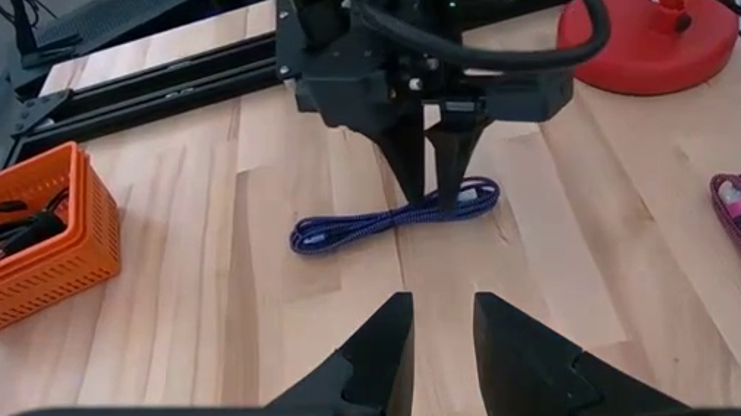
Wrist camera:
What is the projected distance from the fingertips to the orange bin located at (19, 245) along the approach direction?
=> 9.5 inches
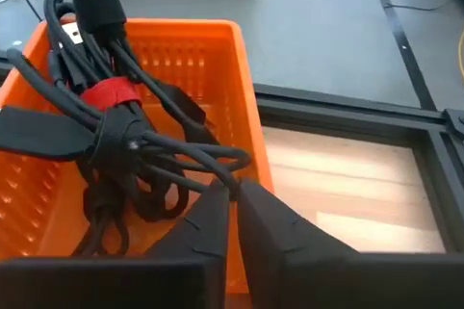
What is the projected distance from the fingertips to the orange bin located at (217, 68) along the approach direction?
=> 3.9 inches
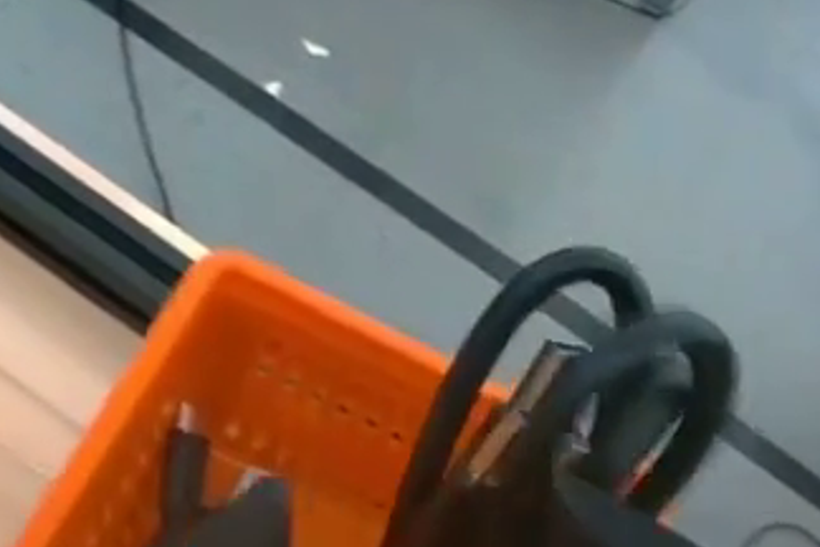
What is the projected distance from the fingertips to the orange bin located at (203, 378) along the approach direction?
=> 3.1 inches
